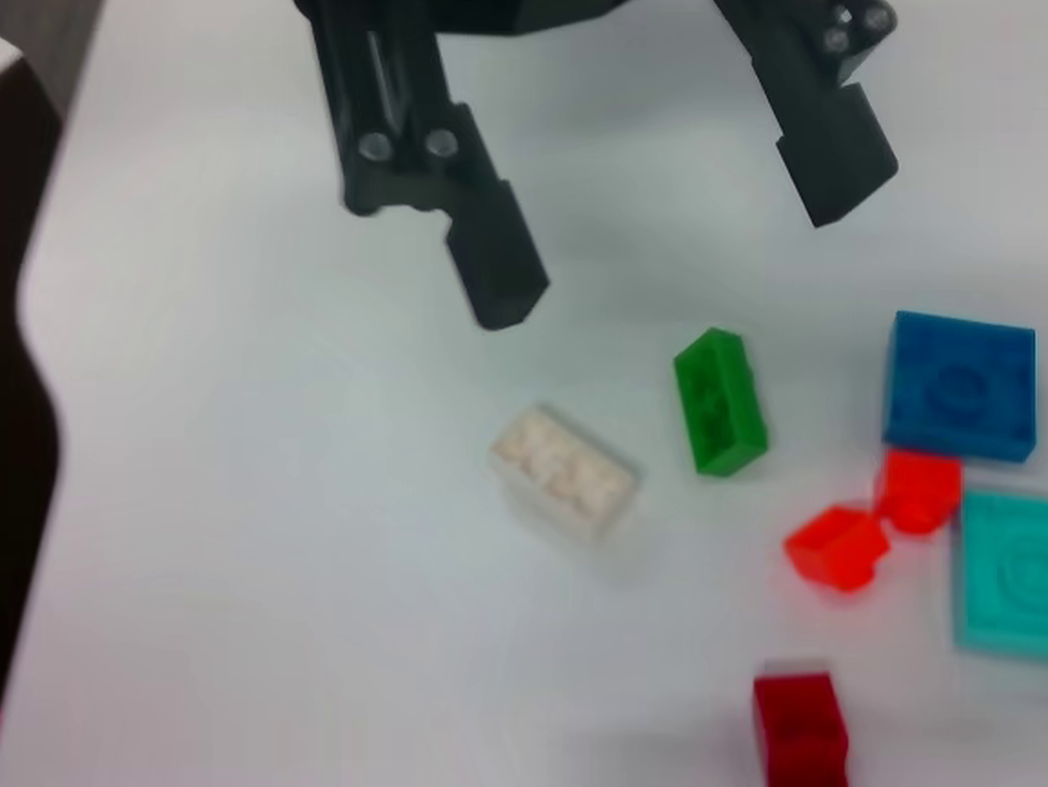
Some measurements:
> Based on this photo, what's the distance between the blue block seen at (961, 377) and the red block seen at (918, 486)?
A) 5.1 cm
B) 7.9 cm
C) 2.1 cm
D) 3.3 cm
D) 3.3 cm
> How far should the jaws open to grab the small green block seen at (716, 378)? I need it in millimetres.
18 mm
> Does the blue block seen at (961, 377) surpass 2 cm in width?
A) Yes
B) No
A) Yes
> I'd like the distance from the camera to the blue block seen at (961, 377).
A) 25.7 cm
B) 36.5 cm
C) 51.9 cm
A) 25.7 cm
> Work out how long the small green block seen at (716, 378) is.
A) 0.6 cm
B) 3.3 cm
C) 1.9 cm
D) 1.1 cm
B) 3.3 cm
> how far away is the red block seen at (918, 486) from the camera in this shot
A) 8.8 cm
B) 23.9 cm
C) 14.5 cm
B) 23.9 cm
